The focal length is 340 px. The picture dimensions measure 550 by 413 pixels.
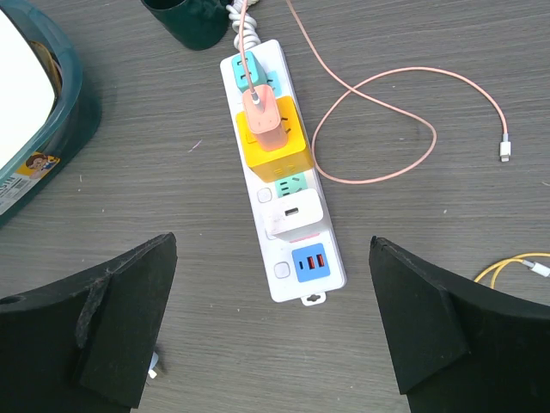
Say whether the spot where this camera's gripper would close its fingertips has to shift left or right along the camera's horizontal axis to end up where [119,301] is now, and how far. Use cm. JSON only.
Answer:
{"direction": "left", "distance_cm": 4.4}

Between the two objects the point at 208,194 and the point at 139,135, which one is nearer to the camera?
the point at 208,194

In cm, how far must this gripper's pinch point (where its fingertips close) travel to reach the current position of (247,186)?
23.4

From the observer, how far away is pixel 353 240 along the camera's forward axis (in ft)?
1.199

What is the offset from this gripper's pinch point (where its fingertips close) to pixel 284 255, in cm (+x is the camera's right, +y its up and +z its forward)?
(1.2, -3.3, 20.3)

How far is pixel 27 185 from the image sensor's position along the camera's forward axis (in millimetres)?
466

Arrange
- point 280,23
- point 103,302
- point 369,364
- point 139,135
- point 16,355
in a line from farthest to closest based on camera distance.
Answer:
point 139,135 → point 280,23 → point 369,364 → point 103,302 → point 16,355

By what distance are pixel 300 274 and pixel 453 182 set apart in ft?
0.607

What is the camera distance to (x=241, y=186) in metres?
0.413

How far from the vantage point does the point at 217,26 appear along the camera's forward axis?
1.436ft

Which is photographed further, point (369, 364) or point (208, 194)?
point (208, 194)

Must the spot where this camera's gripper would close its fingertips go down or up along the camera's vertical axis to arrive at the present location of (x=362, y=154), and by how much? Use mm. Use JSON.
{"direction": "up", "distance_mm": 76}

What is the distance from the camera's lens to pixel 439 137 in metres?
0.360

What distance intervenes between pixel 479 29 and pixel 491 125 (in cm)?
11.3

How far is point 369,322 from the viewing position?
346 mm

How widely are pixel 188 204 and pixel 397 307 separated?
35.2 centimetres

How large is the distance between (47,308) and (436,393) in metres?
0.095

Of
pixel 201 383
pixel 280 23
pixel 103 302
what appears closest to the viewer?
pixel 103 302

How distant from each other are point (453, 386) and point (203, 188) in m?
0.379

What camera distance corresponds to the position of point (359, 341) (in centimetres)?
34.6

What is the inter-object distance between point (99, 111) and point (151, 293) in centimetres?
45.5

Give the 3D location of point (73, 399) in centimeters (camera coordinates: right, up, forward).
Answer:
(-4.9, -4.7, 8.1)

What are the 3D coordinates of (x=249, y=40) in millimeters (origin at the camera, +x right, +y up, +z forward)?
(-33, 206, 416)

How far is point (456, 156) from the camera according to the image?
1.155ft

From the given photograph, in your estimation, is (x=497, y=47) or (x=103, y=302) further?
(x=497, y=47)

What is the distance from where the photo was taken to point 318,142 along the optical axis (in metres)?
0.396

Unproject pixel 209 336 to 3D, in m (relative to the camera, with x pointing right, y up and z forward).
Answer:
(-0.078, -0.152, 0.390)
